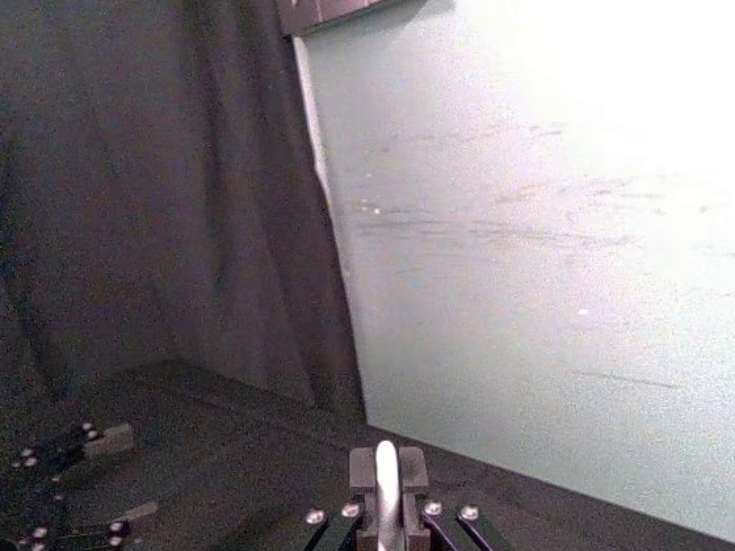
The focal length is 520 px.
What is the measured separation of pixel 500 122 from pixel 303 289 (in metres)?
0.425

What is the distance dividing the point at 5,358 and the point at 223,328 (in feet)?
1.033

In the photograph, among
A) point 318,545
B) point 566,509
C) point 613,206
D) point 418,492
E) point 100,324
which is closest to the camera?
point 318,545

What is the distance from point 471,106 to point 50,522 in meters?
0.635

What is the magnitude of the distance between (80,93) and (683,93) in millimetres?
744

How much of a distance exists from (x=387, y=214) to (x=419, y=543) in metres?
0.726

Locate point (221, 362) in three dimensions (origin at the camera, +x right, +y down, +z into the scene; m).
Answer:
(-0.253, 0.151, 0.886)

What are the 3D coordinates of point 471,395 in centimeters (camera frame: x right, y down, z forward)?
(16.9, 19.5, 84.6)

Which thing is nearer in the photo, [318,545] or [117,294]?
[318,545]

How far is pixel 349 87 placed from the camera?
80.2 centimetres

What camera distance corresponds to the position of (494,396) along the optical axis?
82.0 centimetres

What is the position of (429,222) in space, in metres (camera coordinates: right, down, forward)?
(0.095, -0.081, 0.793)

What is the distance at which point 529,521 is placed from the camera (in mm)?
410

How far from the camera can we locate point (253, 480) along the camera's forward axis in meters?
0.508

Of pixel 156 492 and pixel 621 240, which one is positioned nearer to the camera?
pixel 156 492

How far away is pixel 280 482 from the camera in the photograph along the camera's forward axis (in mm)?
502

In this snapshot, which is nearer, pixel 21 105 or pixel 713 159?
pixel 713 159

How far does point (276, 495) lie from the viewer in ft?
1.591

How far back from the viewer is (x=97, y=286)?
2.481 feet

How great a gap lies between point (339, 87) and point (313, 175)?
0.480 feet

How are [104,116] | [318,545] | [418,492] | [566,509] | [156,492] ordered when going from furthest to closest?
[104,116], [156,492], [566,509], [418,492], [318,545]

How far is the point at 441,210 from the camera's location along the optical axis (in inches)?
30.44

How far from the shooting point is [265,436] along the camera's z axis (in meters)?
0.578
